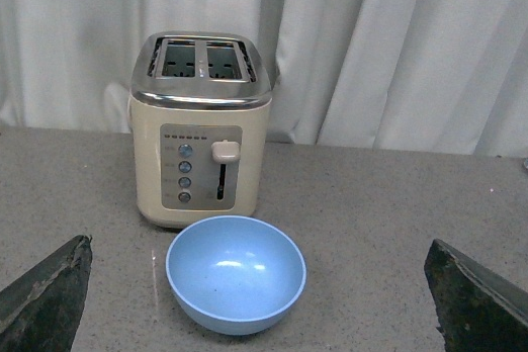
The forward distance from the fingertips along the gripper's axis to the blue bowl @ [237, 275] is 253 mm.
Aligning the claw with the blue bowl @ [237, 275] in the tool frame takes 12 mm to the right and 251 mm down.
